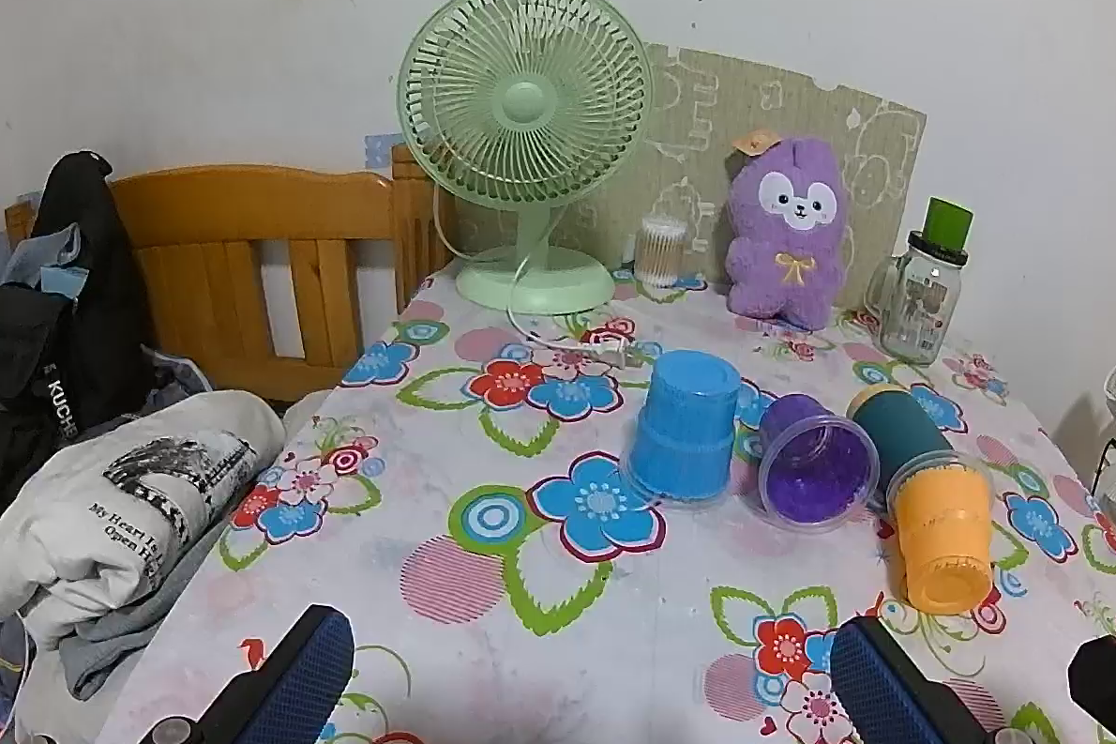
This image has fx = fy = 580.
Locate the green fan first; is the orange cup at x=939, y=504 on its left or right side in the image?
right
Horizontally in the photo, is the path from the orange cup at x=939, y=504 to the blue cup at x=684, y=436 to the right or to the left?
left
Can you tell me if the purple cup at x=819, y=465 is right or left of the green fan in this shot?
right
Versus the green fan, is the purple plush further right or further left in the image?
right
